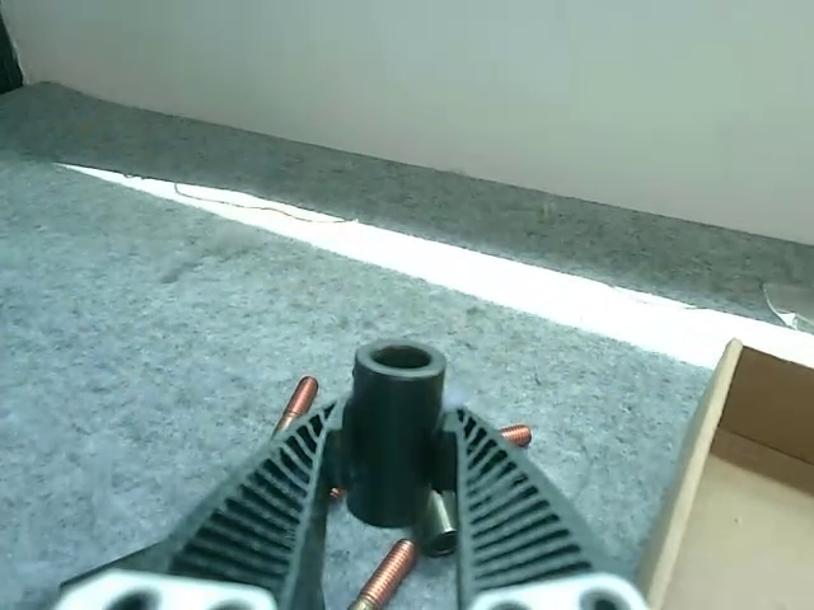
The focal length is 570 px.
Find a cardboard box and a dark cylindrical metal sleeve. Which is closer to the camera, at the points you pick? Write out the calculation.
Cardboard box: pixel (730, 545), depth ≈ 22.5 cm
Dark cylindrical metal sleeve: pixel (391, 416), depth ≈ 11.6 cm
Compare the depths: 11.6 < 22.5
Closer to the camera: dark cylindrical metal sleeve
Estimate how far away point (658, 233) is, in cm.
42.0
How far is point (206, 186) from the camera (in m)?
0.465
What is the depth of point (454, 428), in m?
0.113
